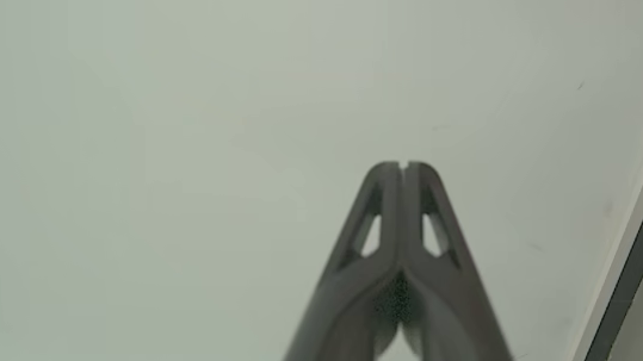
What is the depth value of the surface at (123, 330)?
Roughly 101.6 cm
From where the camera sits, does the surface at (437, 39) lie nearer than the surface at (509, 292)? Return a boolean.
True
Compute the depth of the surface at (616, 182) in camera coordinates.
Roughly 79.7 cm
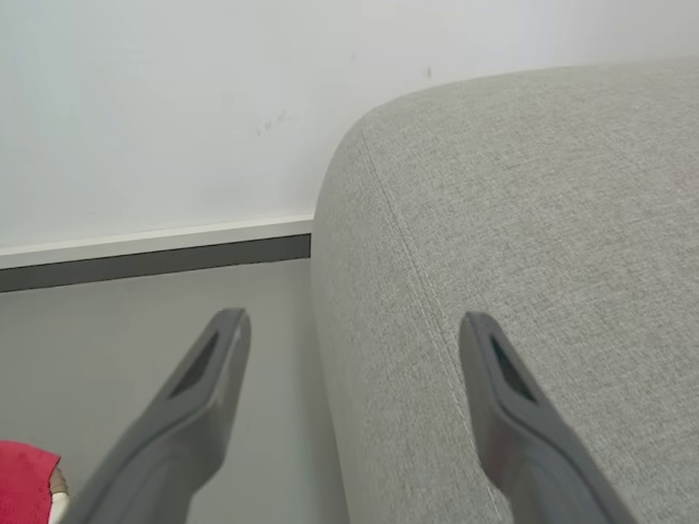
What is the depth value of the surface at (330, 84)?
Roughly 63.8 cm
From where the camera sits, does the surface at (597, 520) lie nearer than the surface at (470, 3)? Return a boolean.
True
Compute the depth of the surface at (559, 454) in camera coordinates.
Roughly 7.4 cm
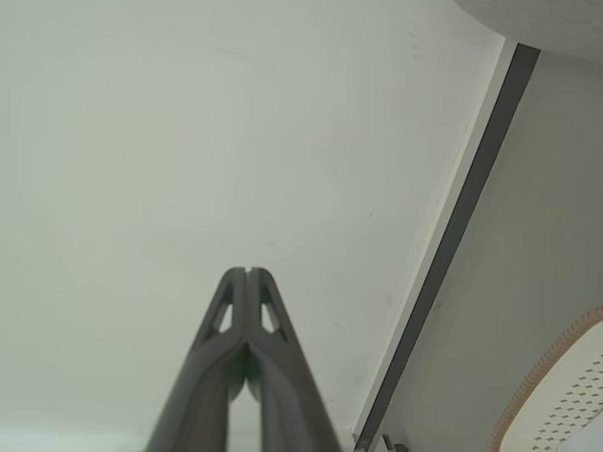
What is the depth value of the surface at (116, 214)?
Roughly 68.9 cm
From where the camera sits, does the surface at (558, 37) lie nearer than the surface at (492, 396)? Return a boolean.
True
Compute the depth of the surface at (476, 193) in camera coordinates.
Roughly 79.2 cm
